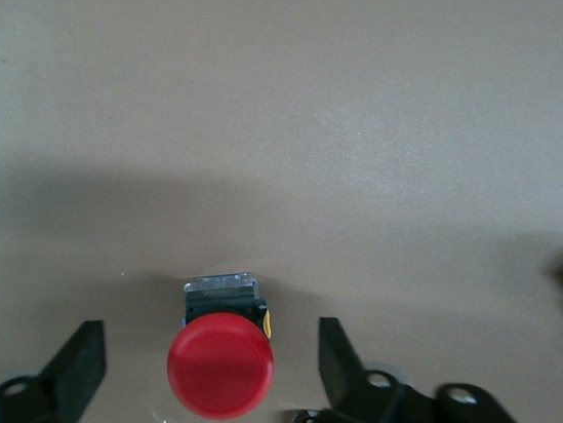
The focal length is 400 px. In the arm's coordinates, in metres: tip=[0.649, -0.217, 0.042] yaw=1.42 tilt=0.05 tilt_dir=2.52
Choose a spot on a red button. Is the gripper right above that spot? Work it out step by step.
Red button: pixel (219, 366)
Spot straight below the gripper: (213, 331)
Error right in the image ≈ 0.003 m
Error up in the image ≈ -0.002 m
Image right, in the arm's axes = (cos(yaw), sin(yaw)) = (cos(1.42), sin(1.42)) = (0.150, 0.989)
Image up, in the arm's axes = (-sin(yaw), cos(yaw)) = (-0.989, 0.150)
Move = error right × image right + error up × image up = 0.003 × (0.150, 0.989) + (-0.002) × (-0.989, 0.150) = (0.002, 0.003) m
Target = tip + move = (0.649, -0.217) + (0.002, 0.003) = (0.651, -0.214) m
Distance to move = √(0.002² + 0.003²) = 0.004 m
Lined up (within 0.02 m)? 0.004 < 0.02, so yes
